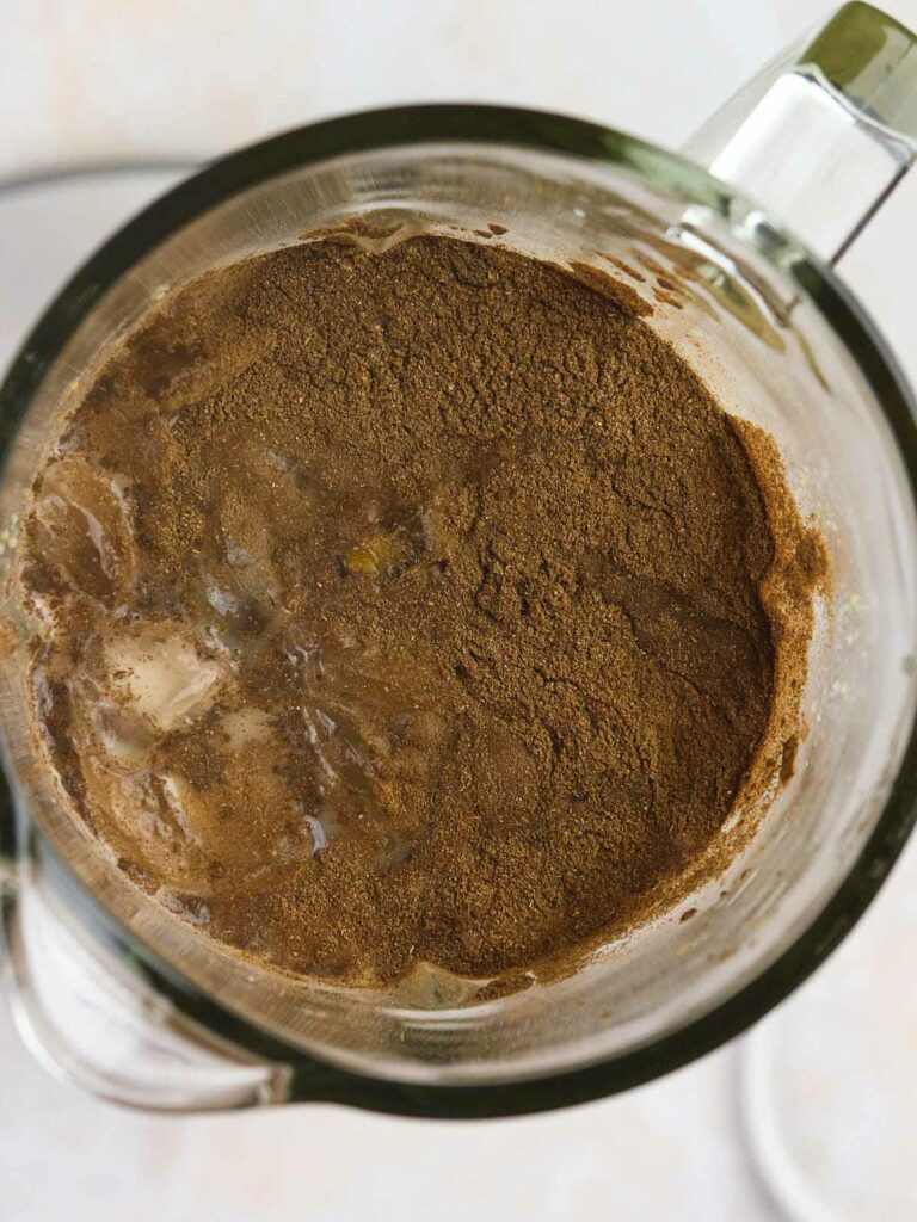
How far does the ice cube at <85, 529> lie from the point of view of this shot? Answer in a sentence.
It's about 10.9 inches away.
